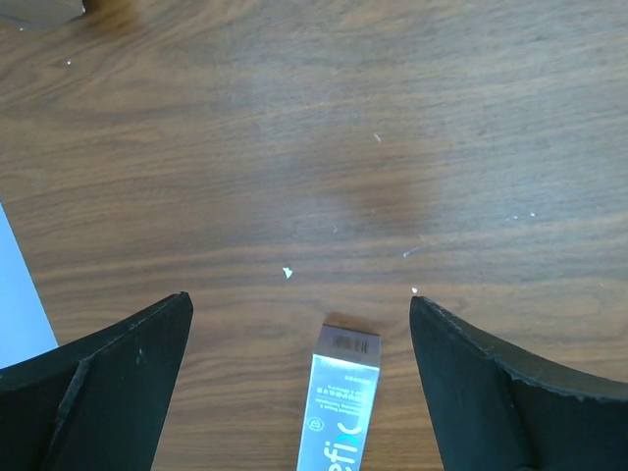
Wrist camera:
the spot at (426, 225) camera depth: 24.3 centimetres
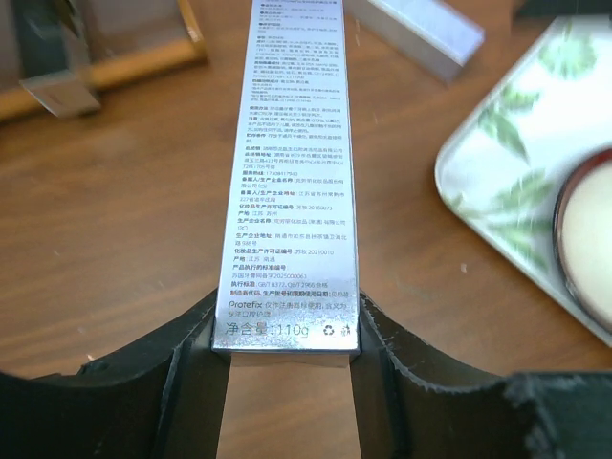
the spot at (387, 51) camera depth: 40.9 centimetres
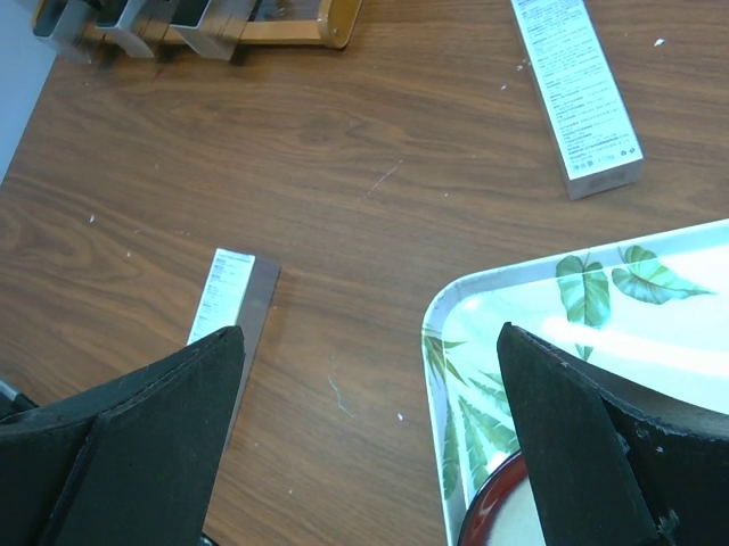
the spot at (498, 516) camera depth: 27.8 centimetres
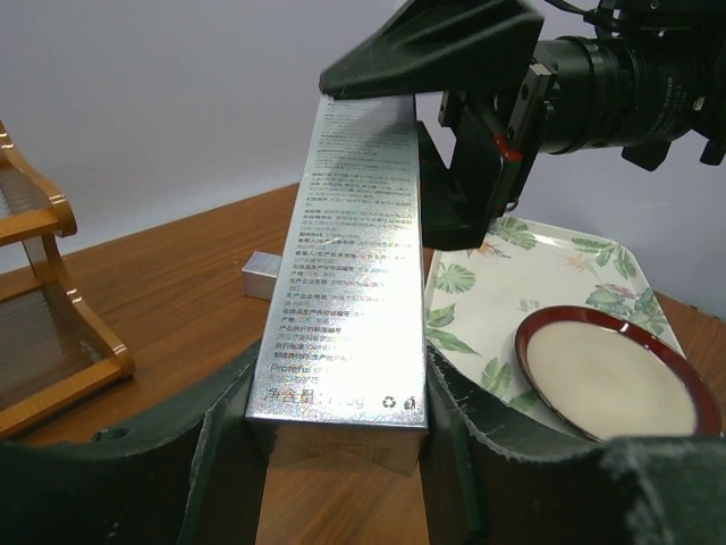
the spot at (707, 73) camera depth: 22.2 centimetres
